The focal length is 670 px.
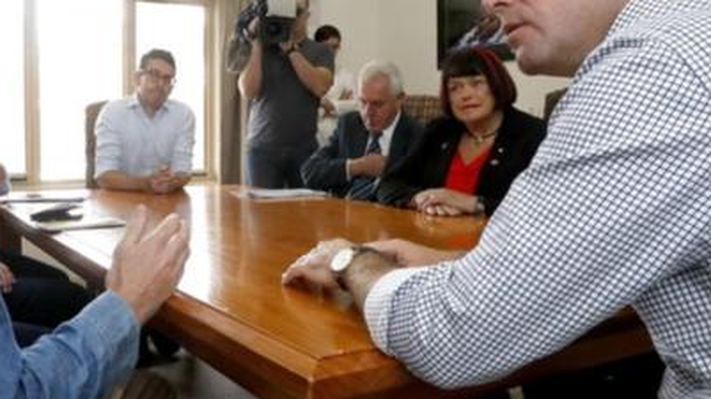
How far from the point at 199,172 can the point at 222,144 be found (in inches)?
11.6

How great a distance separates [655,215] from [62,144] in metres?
4.33

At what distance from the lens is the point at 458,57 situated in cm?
228

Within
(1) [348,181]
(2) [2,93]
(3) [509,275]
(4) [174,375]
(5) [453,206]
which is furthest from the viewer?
(2) [2,93]

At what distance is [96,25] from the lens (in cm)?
433

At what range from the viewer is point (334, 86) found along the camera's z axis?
470 cm

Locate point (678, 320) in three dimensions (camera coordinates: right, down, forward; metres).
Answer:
(0.31, 0.12, 0.75)

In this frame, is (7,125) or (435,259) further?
(7,125)

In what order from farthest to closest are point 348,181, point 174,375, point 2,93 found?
point 2,93 > point 348,181 > point 174,375

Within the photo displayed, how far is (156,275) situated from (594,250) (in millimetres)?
486

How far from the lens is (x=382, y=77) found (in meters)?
3.02

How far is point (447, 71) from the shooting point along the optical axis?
2313 mm

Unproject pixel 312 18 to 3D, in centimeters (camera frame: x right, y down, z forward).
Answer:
(-33, -137, 499)

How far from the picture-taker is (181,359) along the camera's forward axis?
2.60 metres

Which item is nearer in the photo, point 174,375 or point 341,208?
point 341,208

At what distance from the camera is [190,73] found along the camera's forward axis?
474 centimetres

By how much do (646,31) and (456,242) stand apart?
754 millimetres

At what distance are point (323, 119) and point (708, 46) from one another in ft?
12.2

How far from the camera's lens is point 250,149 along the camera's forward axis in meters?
3.46

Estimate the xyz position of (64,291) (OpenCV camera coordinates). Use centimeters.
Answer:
(-85, 27, 186)

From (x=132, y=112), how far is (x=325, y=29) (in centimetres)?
199

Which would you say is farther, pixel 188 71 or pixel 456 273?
pixel 188 71

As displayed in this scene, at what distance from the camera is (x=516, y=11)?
37.7 inches
